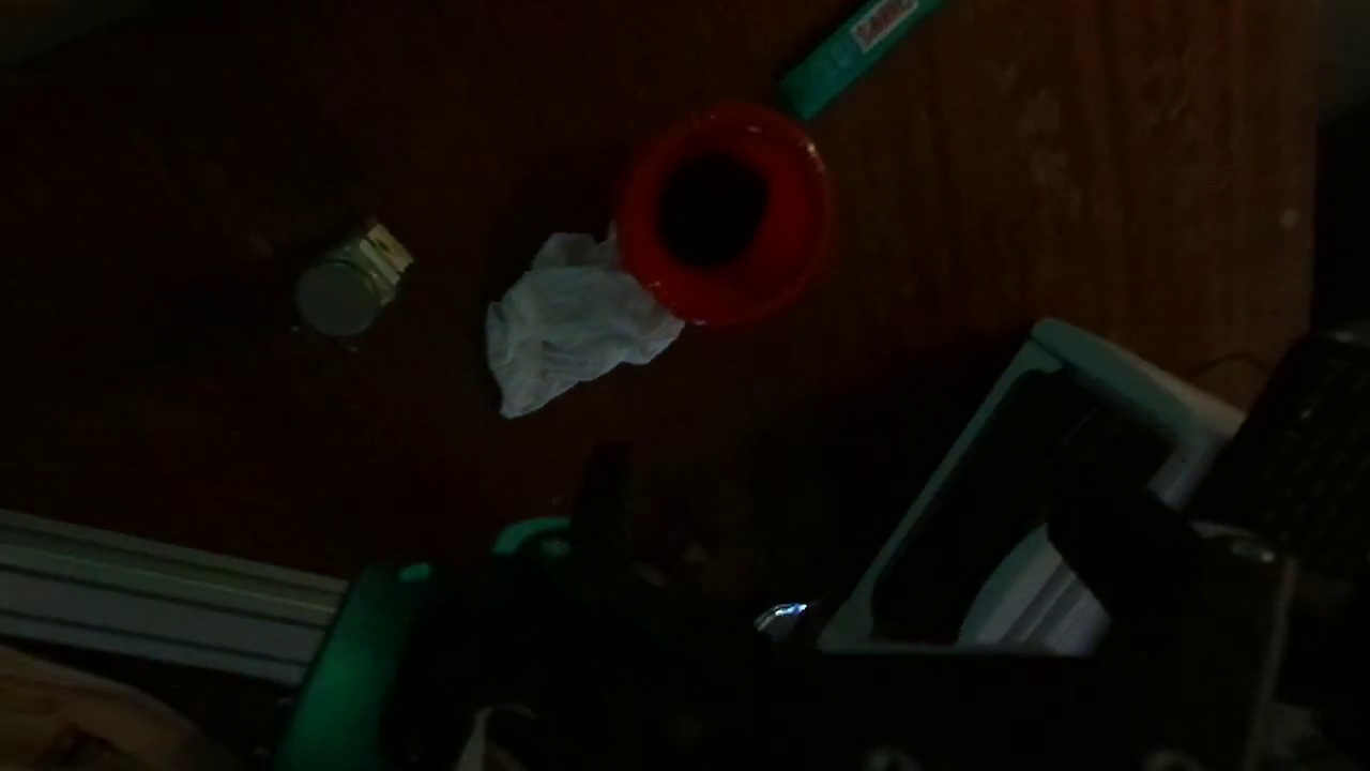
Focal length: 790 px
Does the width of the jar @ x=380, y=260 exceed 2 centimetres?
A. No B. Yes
B

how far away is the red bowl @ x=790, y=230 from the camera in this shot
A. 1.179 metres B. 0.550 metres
B

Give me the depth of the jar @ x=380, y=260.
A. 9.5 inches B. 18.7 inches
B

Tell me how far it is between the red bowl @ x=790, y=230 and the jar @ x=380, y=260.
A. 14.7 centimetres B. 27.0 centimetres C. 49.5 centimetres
B

